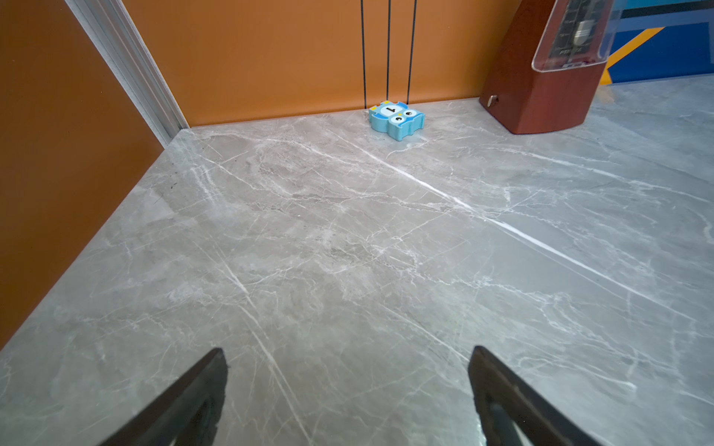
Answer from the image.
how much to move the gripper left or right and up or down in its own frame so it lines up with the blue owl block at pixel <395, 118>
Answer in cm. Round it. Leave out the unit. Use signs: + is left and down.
-6, -5

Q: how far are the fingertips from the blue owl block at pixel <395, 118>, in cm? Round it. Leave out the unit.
30

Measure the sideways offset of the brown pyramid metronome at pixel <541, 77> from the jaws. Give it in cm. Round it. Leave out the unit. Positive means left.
-21

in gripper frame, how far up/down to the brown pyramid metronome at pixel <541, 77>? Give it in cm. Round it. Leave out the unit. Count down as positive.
-9

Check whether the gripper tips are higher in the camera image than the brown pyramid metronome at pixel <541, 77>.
no

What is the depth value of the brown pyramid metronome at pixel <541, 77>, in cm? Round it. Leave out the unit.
27

